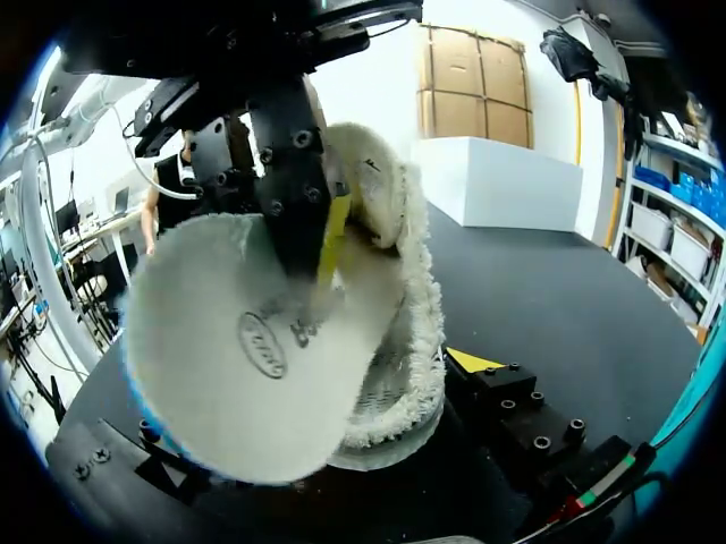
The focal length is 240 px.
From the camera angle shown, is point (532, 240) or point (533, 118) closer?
point (532, 240)

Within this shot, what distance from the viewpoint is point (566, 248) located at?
278 millimetres

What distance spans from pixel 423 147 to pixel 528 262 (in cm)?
39.4

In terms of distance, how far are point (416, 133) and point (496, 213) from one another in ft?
4.063

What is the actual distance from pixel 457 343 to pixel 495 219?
0.291 m

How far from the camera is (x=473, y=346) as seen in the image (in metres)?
0.137

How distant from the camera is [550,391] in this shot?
9.4 centimetres

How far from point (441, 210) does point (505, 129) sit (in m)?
1.281

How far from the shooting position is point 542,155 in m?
0.292

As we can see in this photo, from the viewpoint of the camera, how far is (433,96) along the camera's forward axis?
3.594ft

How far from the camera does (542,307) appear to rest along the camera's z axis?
0.163m

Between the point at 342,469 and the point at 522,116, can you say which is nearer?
the point at 342,469

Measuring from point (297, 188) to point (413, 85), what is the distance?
1.621 meters

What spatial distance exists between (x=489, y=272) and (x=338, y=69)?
158.8 centimetres

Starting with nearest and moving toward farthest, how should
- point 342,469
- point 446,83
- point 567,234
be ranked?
point 342,469, point 567,234, point 446,83

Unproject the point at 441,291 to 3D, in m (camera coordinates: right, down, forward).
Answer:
(0.065, 0.019, 0.195)

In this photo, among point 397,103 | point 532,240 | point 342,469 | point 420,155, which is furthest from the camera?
point 397,103

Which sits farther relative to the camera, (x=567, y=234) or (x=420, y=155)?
(x=420, y=155)

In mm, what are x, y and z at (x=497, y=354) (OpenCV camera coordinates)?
(83, 53, 128)

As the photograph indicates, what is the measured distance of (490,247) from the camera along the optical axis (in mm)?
278

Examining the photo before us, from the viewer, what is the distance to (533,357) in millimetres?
120

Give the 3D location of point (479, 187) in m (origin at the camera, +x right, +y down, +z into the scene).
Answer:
(0.176, -0.126, 0.325)

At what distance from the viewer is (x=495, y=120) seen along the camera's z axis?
1121mm
